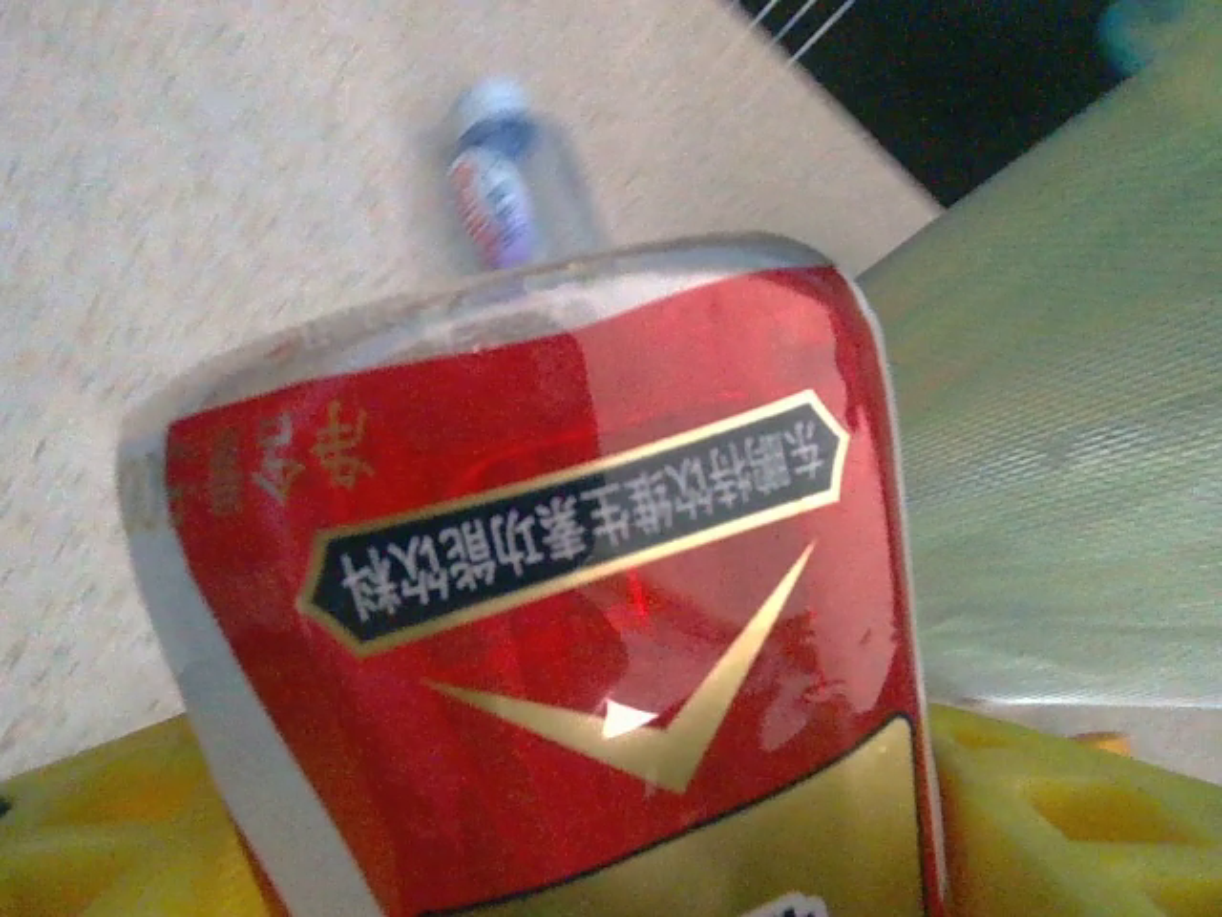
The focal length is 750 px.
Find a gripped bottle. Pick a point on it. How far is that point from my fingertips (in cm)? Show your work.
Where the fingertips would meet: pixel (621, 730), depth ≈ 9.3 cm
Gripped bottle: pixel (573, 631), depth ≈ 5.7 cm
Ahead = object depth - fingertip depth = 5.7 - 9.3 = -3.6 cm
Right of the fingertips ≈ -0.4 cm
Down from the fingertips ≈ -2.1 cm
Total distance = sqrt(ahead^2 + right^2 + down^2) = sqrt((-3.6)^2 + (-0.4)^2 + (-2.1)^2) = 4.2 cm
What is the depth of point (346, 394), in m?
0.055
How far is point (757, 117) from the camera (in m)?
0.469
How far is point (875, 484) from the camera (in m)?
0.064
